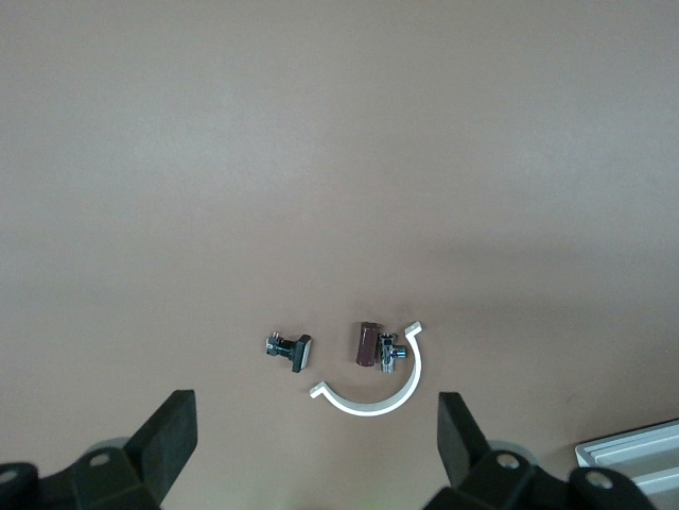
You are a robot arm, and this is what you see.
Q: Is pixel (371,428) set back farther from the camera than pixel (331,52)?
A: Yes.
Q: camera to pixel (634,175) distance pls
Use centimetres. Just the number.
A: 58.0
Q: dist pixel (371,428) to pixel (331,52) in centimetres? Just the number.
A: 56.5
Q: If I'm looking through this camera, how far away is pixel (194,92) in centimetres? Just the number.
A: 57.8
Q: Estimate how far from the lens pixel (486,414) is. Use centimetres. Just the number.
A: 64.4
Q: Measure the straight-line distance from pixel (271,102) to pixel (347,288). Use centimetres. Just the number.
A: 28.8
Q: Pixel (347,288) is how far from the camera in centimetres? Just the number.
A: 61.8
